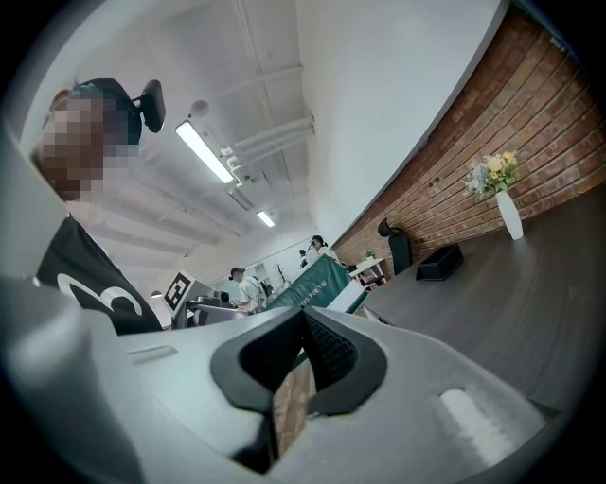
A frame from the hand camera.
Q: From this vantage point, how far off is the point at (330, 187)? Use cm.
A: 230
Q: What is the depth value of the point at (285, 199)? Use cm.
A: 402
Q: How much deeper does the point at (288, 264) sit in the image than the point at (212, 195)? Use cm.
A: 236
